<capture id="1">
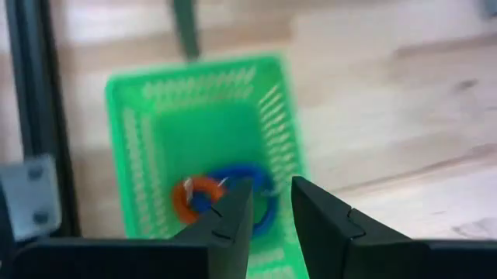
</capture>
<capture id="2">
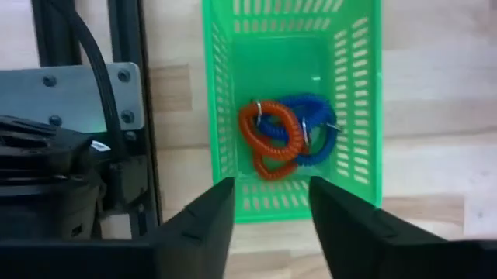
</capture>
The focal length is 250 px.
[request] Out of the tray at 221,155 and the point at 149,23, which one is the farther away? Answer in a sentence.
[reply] When the tray at 221,155 and the point at 149,23 are compared by camera distance, the farther is the point at 149,23.
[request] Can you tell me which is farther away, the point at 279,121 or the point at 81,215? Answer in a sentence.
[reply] When the point at 279,121 and the point at 81,215 are compared by camera distance, the farther is the point at 279,121.
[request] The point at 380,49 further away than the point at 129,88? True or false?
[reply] false
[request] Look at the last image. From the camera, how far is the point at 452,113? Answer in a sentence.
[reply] Looking through the camera, the point at 452,113 is about 22.7 centimeters away.
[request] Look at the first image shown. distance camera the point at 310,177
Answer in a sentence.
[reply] The distance from the camera to the point at 310,177 is 21.9 centimeters.
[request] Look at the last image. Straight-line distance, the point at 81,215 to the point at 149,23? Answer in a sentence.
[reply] In the real scene, the point at 81,215 and the point at 149,23 are separated by 17.8 centimeters, point to point.
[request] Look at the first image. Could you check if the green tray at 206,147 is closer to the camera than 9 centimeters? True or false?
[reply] false
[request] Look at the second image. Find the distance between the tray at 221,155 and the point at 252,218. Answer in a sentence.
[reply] The distance separating the tray at 221,155 and the point at 252,218 is roughly 4.9 centimeters.
